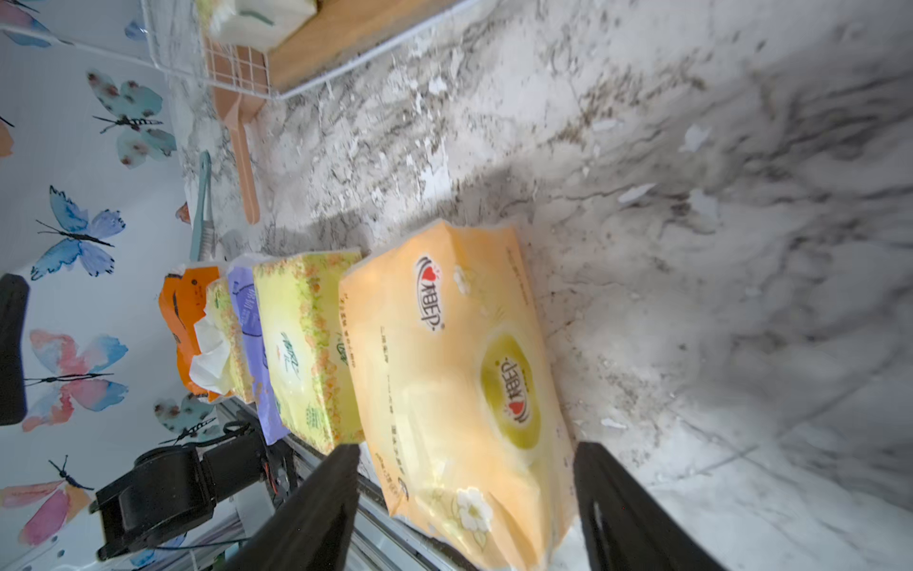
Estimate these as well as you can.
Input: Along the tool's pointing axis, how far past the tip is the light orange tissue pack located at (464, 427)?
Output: 0.016 m
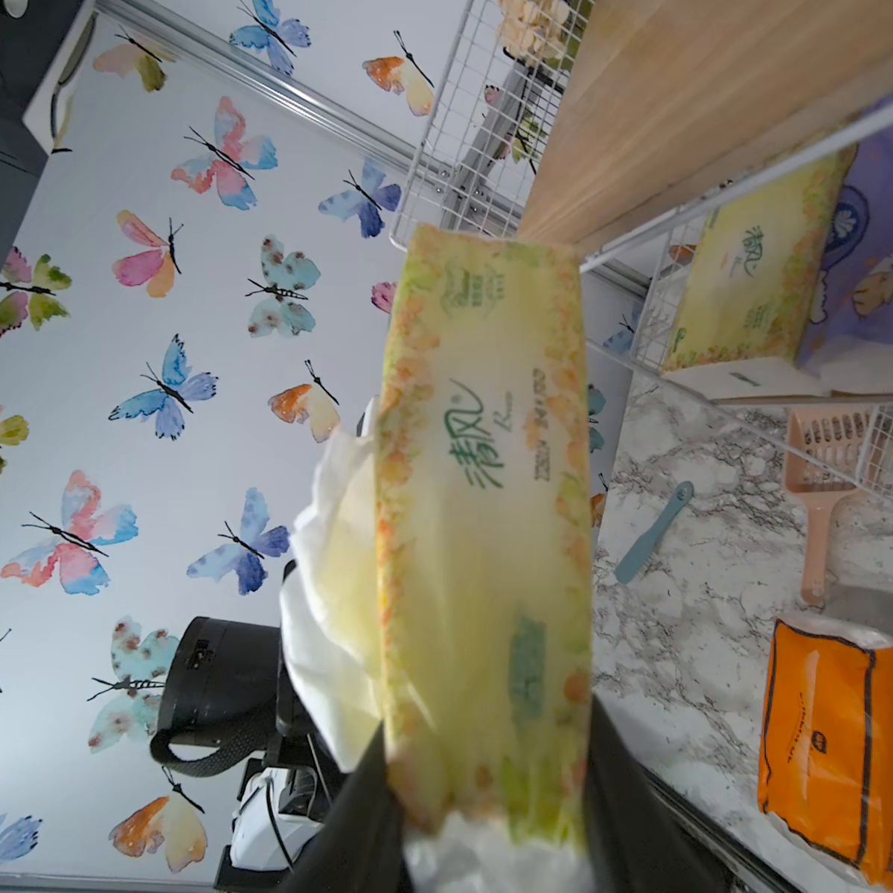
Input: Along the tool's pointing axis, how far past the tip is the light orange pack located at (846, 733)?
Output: 0.178 m
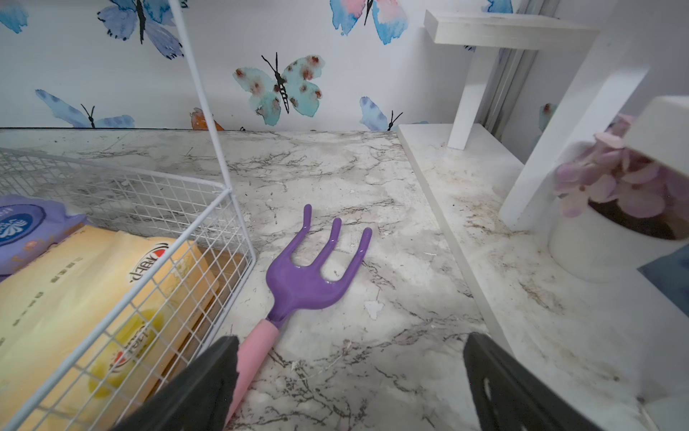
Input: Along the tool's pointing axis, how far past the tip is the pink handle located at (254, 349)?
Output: 0.041 m
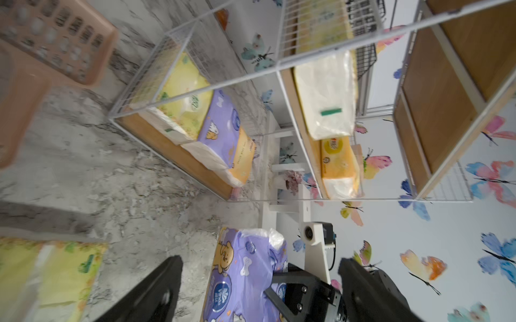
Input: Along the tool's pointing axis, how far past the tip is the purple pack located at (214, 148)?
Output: 0.246 m
